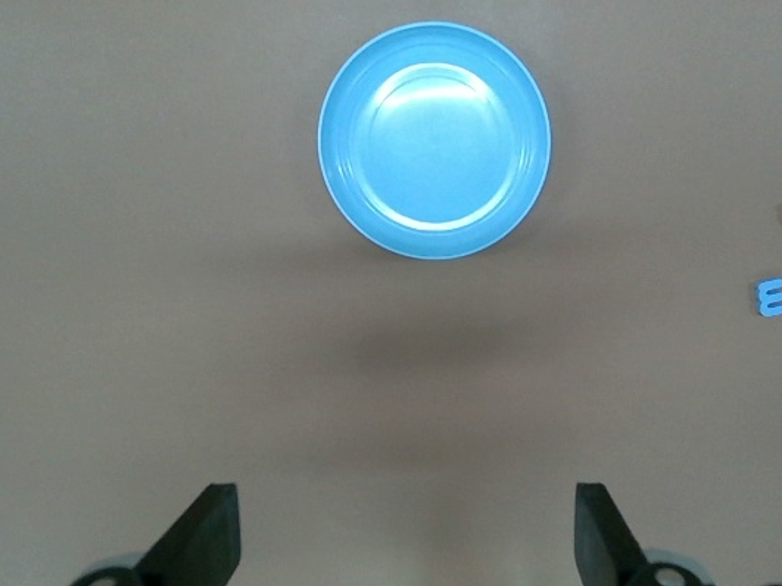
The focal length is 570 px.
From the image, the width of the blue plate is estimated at 0.197 m.
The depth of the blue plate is 0.499 m.
